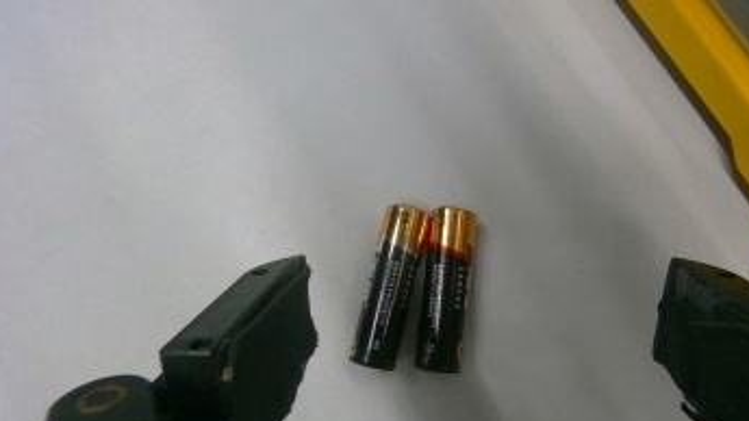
Q: Looking at the black-and-gold cylindrical battery @ [383, 313], how wide is it?
A: 1.2 centimeters
Q: Find the depth of the black-and-gold cylindrical battery @ [383, 313].
[A] 24.0 centimeters
[B] 13.8 centimeters
A: [B] 13.8 centimeters
Q: How long is the black-and-gold cylindrical battery @ [383, 313], as best you can tell?
[A] 17.5 centimeters
[B] 2.5 centimeters
[C] 9.2 centimeters
[D] 4.8 centimeters
A: [D] 4.8 centimeters
